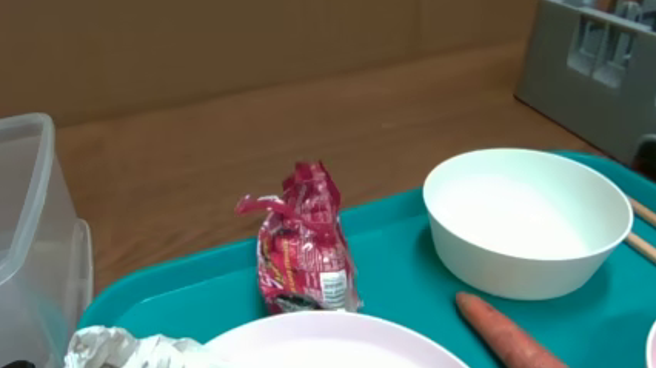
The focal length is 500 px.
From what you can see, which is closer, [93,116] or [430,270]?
[430,270]

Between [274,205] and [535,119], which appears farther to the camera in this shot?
[535,119]

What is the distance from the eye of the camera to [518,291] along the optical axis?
0.989 feet

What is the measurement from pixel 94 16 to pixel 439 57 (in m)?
0.422

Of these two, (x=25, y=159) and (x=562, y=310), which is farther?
(x=25, y=159)

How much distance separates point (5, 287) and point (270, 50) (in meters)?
0.454

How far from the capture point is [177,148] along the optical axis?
0.511 meters

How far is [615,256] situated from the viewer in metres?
0.344

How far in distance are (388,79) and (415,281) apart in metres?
0.348

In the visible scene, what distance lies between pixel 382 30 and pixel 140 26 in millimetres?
288

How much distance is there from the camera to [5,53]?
516 millimetres

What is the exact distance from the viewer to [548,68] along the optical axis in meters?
0.508

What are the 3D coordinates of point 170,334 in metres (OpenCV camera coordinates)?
(-0.098, 0.094, 0.298)

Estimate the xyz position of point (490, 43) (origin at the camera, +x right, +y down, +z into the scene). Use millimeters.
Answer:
(213, -185, 695)

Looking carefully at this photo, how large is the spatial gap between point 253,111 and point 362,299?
31.7 centimetres

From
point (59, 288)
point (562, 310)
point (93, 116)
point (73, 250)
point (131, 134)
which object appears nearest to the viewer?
point (59, 288)

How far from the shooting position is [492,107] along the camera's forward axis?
545mm

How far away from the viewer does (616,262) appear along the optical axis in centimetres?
34.0

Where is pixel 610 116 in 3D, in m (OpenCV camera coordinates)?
(0.238, -0.057, 0.448)

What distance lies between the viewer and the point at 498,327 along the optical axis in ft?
0.913

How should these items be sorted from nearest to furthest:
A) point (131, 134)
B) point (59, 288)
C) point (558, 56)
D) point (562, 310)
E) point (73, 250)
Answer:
point (59, 288) < point (562, 310) < point (73, 250) < point (558, 56) < point (131, 134)

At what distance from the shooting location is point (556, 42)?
1.617 ft

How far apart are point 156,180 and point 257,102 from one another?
0.179 metres
